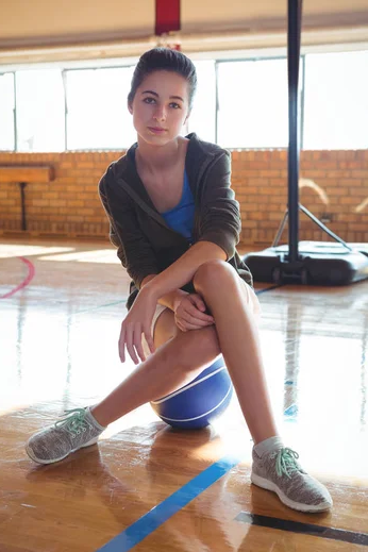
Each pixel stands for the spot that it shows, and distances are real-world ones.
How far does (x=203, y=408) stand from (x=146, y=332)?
0.35 m

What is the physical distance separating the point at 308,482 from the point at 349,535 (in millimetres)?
164

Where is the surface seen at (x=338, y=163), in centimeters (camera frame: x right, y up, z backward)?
(158, 115, -790)

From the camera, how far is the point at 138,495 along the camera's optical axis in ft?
5.12

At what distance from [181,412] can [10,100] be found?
27.1 feet

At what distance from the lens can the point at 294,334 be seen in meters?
3.34

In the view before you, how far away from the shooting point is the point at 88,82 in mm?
9177

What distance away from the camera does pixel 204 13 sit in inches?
320

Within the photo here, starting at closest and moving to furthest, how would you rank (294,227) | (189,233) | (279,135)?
(189,233)
(294,227)
(279,135)

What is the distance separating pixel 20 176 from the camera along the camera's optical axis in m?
9.24

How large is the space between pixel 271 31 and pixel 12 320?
17.0 feet

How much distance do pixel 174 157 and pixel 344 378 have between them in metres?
1.05

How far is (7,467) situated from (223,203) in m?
0.78

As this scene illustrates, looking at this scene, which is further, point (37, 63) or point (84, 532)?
point (37, 63)

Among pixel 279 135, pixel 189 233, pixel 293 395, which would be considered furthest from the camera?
pixel 279 135

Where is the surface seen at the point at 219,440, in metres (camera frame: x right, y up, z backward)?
(0.09, -0.41, -1.92)

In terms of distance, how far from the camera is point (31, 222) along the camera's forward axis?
9.47 metres

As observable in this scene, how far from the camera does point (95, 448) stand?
1.86 m

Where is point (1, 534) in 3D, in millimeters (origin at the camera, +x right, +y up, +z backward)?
(-324, -459, -1367)

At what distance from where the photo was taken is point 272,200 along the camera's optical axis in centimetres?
818

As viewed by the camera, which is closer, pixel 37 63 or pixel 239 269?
pixel 239 269

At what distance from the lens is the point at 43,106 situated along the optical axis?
937 centimetres

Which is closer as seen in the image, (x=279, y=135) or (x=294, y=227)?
(x=294, y=227)
